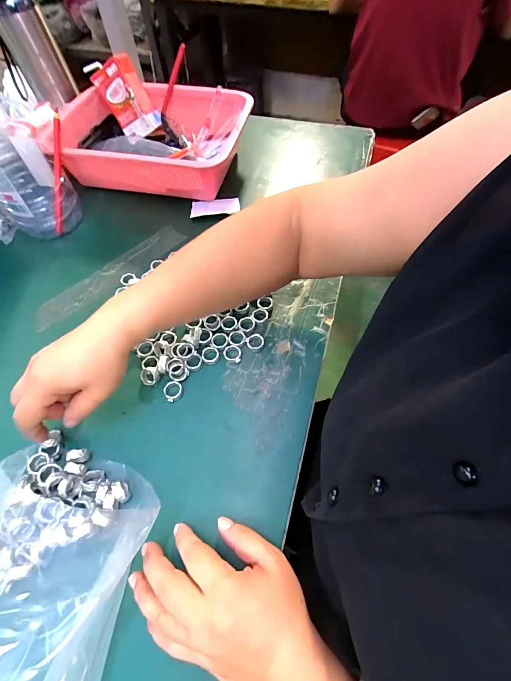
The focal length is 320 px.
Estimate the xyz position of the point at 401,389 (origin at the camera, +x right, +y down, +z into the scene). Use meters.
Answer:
(0.089, 0.030, 0.193)

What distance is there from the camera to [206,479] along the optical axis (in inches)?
11.98

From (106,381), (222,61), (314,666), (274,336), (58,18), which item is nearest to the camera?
(314,666)

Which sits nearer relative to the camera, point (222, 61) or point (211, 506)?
point (211, 506)

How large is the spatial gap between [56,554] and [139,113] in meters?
0.629

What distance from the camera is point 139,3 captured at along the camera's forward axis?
1148mm

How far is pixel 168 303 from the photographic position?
0.923 feet

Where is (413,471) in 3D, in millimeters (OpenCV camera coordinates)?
(85, 70, 170)

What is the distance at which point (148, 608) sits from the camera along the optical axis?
0.231 m

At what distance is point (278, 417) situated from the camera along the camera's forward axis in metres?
0.332

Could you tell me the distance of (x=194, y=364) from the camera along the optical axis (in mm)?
364

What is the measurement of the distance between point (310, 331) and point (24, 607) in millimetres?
360

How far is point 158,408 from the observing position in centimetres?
33.9

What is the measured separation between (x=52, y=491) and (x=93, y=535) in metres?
0.055

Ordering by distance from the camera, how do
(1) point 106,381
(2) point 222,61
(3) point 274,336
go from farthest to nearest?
(2) point 222,61
(3) point 274,336
(1) point 106,381

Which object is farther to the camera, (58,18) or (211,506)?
(58,18)

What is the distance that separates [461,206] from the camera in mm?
182

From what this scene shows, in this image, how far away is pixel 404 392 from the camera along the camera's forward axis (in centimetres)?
19.1

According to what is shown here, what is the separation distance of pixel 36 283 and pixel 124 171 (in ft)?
0.679

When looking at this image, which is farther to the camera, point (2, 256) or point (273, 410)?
point (2, 256)

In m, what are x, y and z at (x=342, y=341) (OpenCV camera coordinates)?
(0.330, 0.002, 1.211)

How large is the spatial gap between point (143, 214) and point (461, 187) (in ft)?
1.471

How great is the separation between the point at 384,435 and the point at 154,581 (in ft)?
0.661
